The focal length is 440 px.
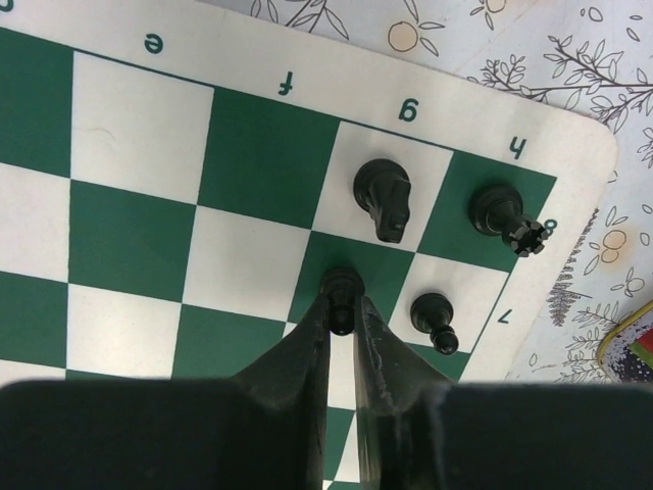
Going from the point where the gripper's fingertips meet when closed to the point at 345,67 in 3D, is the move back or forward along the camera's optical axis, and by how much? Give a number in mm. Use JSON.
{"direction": "back", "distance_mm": 23}

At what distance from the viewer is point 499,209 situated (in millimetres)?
136

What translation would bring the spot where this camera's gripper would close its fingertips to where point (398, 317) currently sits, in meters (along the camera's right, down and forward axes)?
(0.021, 0.007, 0.014)

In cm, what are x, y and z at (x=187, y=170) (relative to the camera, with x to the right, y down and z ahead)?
(-4.2, -2.2, 13.6)

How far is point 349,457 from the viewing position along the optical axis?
0.188 meters

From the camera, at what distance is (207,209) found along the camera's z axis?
0.463ft

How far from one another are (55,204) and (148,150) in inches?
1.35

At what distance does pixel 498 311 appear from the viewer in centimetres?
16.4

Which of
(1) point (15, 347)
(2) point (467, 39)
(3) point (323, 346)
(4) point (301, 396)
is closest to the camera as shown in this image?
(4) point (301, 396)

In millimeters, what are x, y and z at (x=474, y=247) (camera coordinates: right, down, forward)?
(52, 1, 152)

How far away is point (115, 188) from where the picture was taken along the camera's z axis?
137 millimetres

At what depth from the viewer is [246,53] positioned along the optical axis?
4.85 inches

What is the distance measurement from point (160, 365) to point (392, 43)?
13.6cm

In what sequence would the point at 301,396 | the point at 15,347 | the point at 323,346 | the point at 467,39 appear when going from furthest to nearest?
the point at 15,347 > the point at 467,39 > the point at 323,346 > the point at 301,396

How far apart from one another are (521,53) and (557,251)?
0.229 feet

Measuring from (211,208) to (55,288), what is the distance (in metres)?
0.060

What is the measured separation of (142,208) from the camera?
0.459 ft

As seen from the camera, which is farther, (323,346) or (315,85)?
(315,85)

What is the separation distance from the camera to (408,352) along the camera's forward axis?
92 millimetres

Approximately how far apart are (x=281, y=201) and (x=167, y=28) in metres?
0.057

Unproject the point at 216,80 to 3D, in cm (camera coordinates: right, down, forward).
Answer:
(-3.1, -4.6, 12.5)

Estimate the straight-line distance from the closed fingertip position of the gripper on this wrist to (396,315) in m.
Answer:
0.025

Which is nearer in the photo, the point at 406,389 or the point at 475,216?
the point at 406,389

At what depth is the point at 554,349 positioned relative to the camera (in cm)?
17.5

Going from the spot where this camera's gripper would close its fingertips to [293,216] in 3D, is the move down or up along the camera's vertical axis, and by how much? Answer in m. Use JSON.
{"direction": "up", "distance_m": 0.029}

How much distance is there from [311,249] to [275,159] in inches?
1.27

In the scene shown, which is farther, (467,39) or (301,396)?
(467,39)
